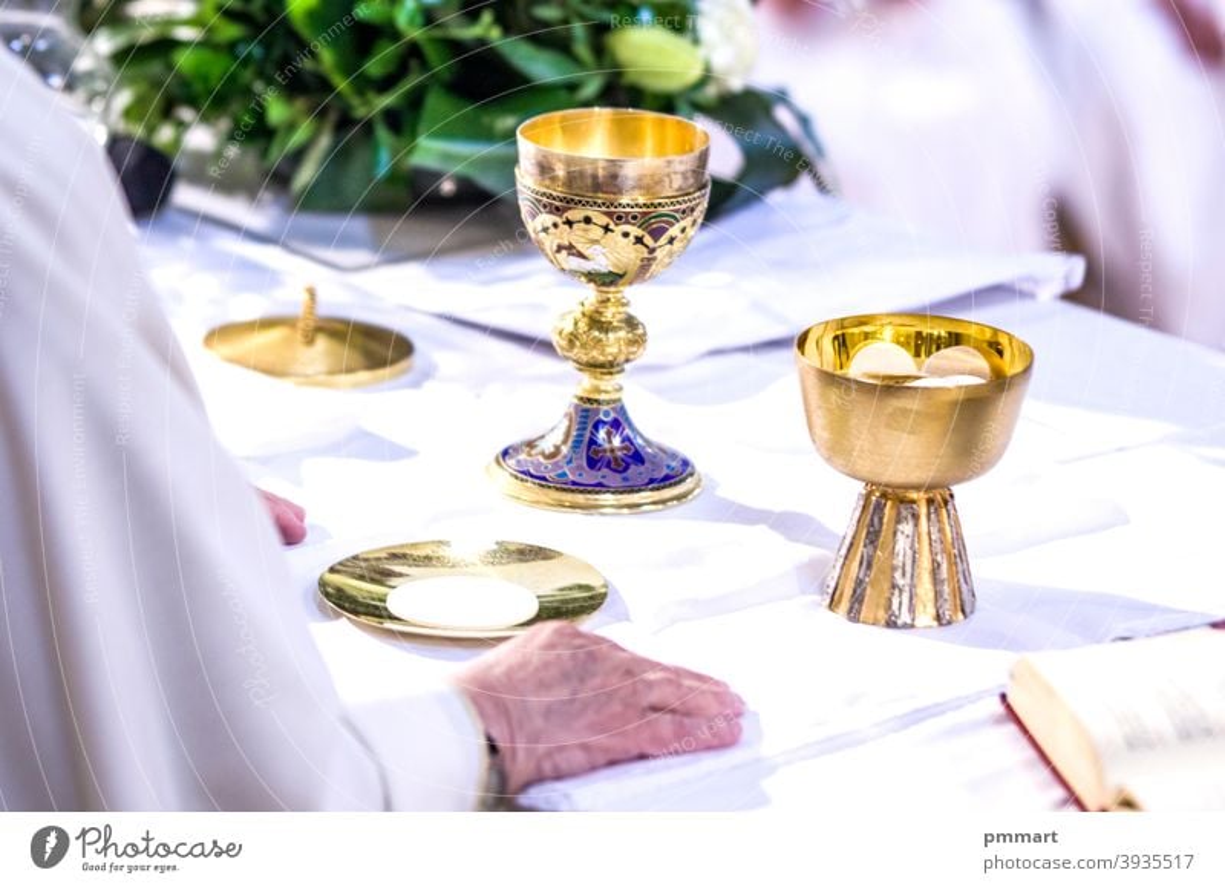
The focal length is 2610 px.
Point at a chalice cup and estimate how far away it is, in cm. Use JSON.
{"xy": [605, 247], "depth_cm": 131.3}
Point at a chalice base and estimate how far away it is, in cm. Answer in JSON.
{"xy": [596, 464], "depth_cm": 135.1}
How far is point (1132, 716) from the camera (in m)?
1.080
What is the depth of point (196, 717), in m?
1.086
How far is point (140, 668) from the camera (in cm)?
108.2
